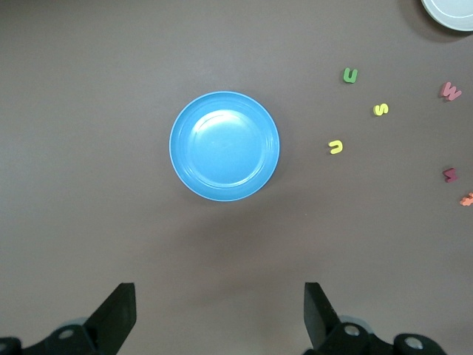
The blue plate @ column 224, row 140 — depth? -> About 52.8 cm.
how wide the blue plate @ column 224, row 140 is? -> Around 19.6 cm across.
